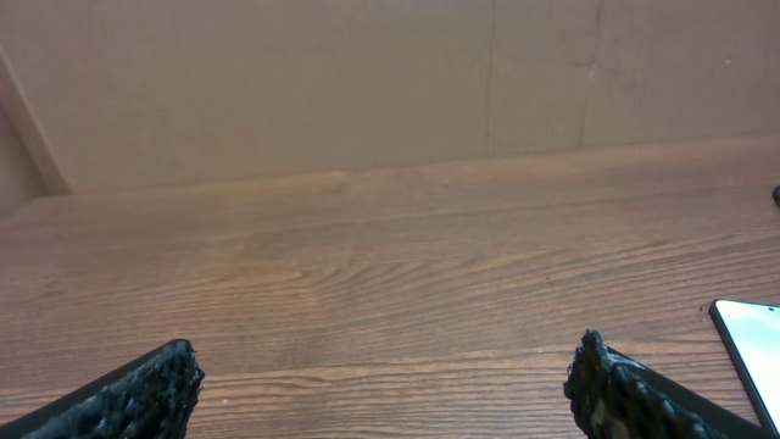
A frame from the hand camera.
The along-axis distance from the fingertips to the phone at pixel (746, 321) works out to 6.2 in.
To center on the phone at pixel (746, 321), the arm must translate right.
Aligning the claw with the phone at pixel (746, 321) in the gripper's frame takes 10.3 in to the right and 4.8 in down.
